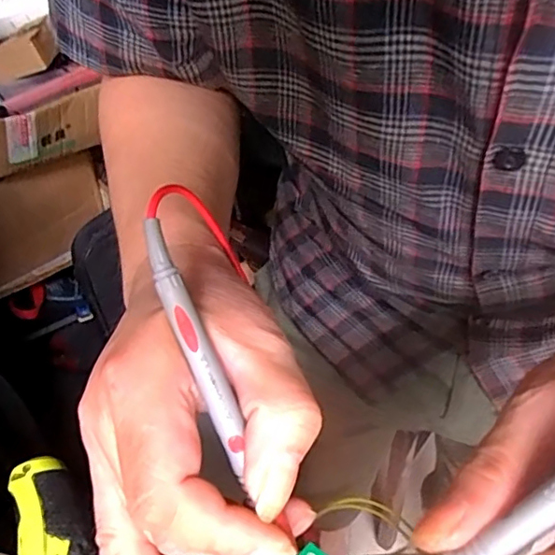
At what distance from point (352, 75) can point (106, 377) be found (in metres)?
0.184

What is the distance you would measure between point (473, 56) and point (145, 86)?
8.42 inches

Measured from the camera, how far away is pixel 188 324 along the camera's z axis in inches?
7.73

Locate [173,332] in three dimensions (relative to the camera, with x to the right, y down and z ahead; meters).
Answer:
(-0.038, 0.020, 0.197)

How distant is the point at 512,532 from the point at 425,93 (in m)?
0.196

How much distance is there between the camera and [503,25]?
0.236m

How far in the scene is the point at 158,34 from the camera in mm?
333

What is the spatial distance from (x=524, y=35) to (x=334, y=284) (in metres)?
0.350

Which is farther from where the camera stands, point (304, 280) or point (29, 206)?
point (29, 206)

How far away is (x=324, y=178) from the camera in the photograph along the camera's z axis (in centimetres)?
36.1

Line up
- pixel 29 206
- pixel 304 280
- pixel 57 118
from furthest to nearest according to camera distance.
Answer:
pixel 29 206, pixel 57 118, pixel 304 280

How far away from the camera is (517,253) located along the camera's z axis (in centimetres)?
32.8

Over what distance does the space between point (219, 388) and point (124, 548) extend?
6.6 centimetres

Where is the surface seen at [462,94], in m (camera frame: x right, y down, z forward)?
(0.079, -0.080, 0.266)

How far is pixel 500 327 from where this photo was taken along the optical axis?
1.470ft

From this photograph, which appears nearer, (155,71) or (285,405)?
(285,405)

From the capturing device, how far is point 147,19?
12.80 inches

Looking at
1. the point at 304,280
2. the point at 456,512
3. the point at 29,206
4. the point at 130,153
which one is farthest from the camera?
the point at 29,206

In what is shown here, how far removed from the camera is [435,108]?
0.931 ft

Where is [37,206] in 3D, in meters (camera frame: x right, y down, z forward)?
(-0.391, -0.116, 0.878)

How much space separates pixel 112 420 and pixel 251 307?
70mm

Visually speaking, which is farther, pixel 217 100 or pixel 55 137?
pixel 55 137

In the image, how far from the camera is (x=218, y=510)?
17.0cm
